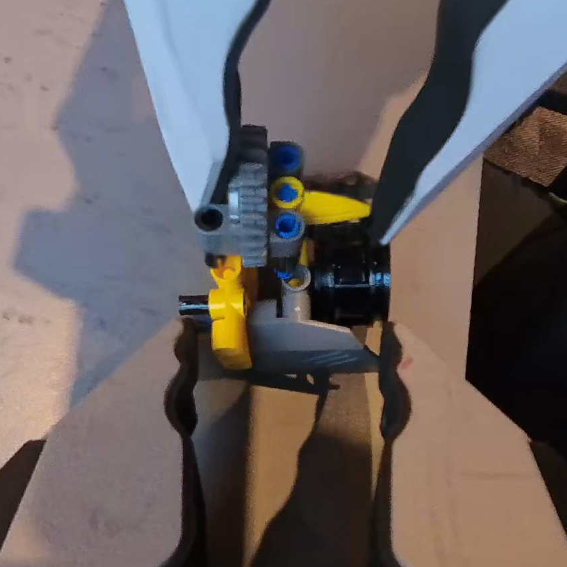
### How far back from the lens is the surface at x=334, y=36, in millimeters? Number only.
229

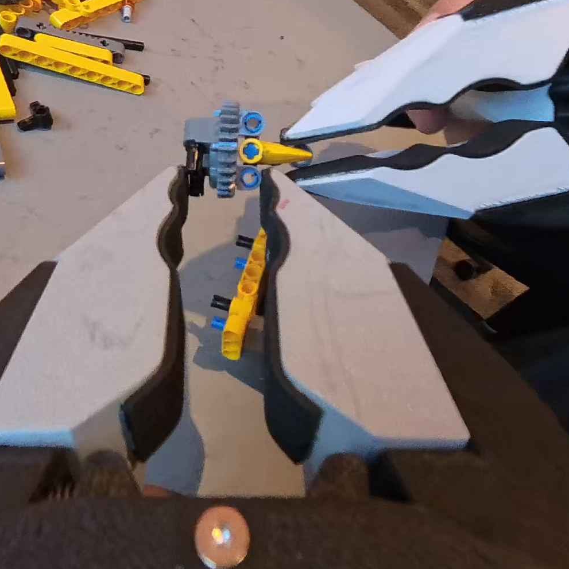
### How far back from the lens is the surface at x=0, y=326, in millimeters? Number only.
76

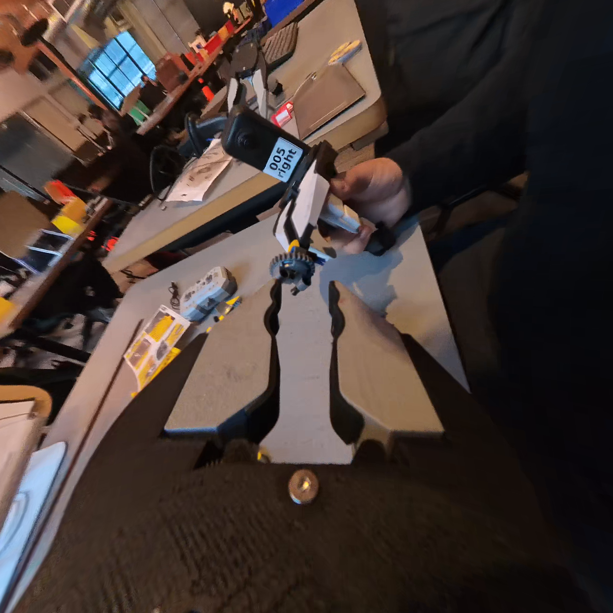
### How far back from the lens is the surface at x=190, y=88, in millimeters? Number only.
3115

